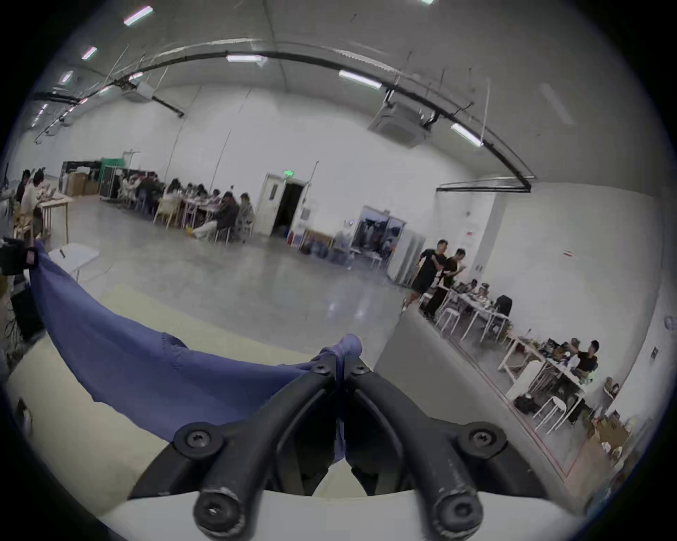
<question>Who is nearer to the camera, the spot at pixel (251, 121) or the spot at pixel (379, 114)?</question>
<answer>spot at pixel (379, 114)</answer>
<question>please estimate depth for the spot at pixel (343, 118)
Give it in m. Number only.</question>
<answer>5.57</answer>
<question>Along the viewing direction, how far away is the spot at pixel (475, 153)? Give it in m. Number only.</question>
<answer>4.95</answer>
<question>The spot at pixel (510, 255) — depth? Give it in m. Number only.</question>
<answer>5.10</answer>
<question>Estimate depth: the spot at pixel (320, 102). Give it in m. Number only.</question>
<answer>5.30</answer>
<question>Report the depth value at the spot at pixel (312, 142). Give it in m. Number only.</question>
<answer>5.77</answer>
